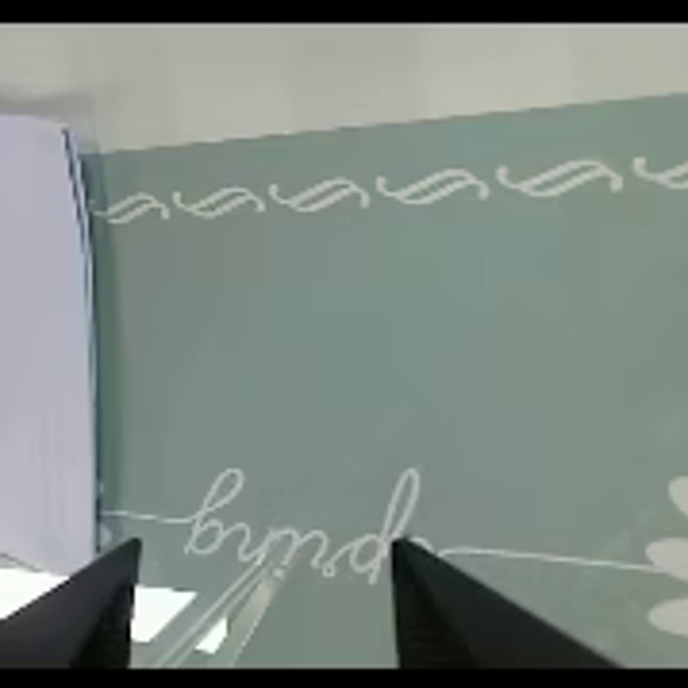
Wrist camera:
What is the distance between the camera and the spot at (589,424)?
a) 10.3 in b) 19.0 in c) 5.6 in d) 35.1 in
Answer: a
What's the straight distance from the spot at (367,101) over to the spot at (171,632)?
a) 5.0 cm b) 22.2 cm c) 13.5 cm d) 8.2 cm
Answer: b
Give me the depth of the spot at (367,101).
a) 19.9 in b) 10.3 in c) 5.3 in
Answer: b
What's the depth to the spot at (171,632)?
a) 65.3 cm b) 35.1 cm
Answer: b
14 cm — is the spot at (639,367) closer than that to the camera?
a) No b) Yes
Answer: a
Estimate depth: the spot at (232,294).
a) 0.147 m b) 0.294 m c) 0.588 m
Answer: b
